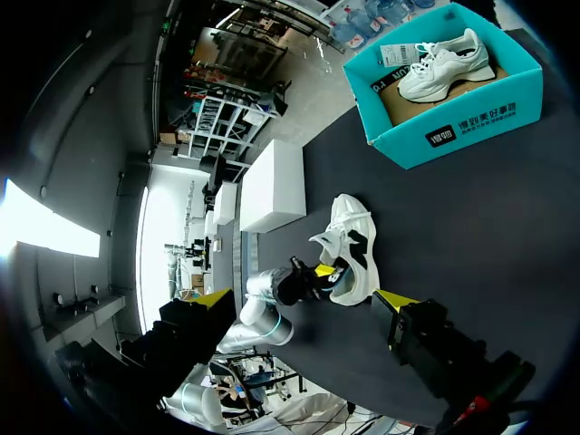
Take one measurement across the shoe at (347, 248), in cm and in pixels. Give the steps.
Actual size ~ 14.3 cm
Endpoints: (320, 259), (374, 239)
Size in the image = sqrt((374 - 320)**2 + (259 - 239)**2) = 58 px
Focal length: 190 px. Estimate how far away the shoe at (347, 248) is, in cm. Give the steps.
Distance = focal length * actual size / size in the image = 190 * 14.3 / 58 = 46.8 cm
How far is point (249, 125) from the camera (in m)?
3.757
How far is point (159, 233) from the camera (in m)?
3.549
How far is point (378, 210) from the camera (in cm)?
45.5
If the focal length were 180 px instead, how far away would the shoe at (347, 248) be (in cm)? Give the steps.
Distance = focal length * actual size / size in the image = 180 * 14.3 / 58 = 44.4 cm
